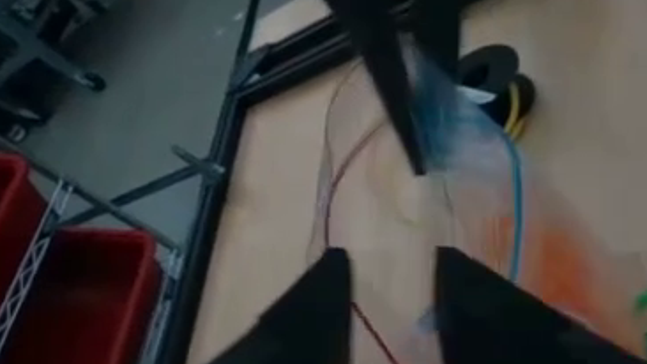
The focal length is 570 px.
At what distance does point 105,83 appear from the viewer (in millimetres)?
3383

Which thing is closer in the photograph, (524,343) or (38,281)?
(524,343)

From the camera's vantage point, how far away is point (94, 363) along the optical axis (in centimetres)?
128.4

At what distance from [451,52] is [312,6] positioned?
0.607 meters

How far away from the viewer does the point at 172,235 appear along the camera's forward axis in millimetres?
2043

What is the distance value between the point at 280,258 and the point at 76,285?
1082mm

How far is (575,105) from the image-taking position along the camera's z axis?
410 mm

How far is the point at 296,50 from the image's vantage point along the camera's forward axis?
0.674 meters

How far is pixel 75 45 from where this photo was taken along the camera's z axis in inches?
164.06

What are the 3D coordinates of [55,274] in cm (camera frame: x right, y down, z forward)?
(-64.5, 22.4, 140.7)

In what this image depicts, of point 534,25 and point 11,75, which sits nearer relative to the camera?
point 534,25

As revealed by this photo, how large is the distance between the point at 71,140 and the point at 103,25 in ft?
3.942

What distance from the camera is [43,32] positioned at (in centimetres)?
388.9

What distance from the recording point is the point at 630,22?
16.41 inches

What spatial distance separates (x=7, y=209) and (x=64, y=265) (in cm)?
32.6

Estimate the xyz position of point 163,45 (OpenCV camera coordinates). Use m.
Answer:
(-0.878, -0.755, 3.176)

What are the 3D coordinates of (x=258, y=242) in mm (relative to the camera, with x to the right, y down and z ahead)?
(-61, 58, 551)

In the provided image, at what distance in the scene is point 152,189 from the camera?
2332 millimetres

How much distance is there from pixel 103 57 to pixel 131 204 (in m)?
1.674

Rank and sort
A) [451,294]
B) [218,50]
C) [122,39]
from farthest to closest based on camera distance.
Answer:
[122,39]
[218,50]
[451,294]

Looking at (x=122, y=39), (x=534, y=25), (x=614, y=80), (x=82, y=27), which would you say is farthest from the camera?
(x=82, y=27)

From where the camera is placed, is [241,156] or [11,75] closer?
[241,156]

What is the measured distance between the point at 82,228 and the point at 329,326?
1.446 metres
